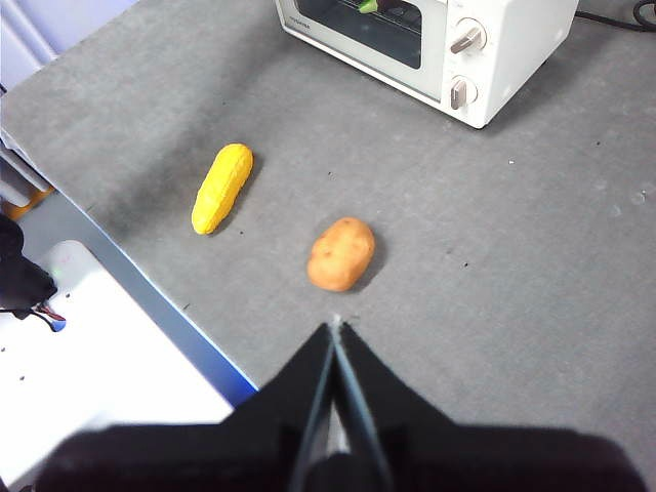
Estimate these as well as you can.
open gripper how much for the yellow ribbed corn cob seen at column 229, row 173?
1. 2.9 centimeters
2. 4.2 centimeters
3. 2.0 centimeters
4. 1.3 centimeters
2

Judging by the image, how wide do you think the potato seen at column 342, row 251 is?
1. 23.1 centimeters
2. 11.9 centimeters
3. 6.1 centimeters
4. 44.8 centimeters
3

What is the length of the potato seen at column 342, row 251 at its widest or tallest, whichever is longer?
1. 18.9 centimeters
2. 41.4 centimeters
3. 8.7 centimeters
3

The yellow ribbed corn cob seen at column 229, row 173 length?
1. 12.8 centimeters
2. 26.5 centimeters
1

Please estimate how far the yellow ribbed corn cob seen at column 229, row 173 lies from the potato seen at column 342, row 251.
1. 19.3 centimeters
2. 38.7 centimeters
1

